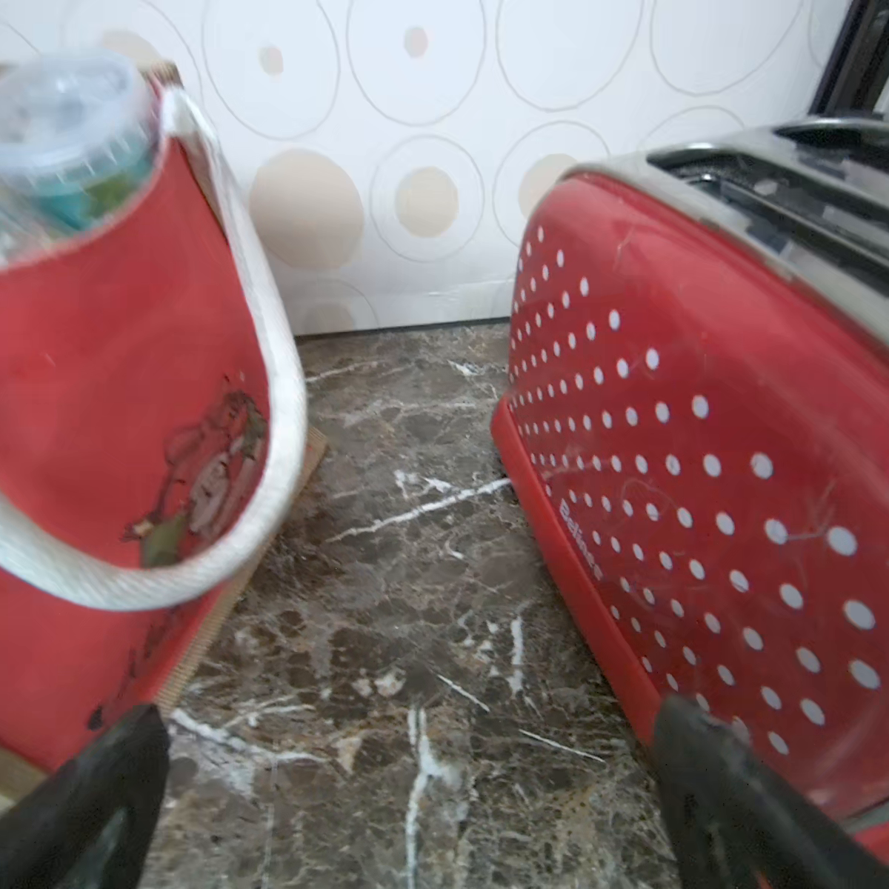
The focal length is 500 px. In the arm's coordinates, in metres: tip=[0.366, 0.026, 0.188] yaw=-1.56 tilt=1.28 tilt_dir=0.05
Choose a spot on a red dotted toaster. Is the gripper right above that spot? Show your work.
Red dotted toaster: pixel (778, 478)
Going straight down, the gripper lands at: (460, 880)
Gap right in the picture ≈ 0.097 m
Gap up in the picture ≈ 0.055 m
Picture right, in the arm's axes = (cos(yaw), sin(yaw)) = (cos(-1.56), sin(-1.56)) = (0.011, -1.000)
Picture up, in the arm's axes = (-sin(yaw), cos(yaw)) = (1.000, 0.011)
Move = gap right * picture right + gap up * picture up = 0.097 * (0.011, -1.000) + 0.055 * (1.000, 0.011) = (0.056, -0.096) m
Target = tip + move = (0.366, 0.026) + (0.056, -0.096) = (0.422, -0.070) m
Distance to move = sqrt(0.056^2 + (-0.096)^2) = 0.111 m
Lined up (within 0.02 m)? 0.111 >= 0.02, so no
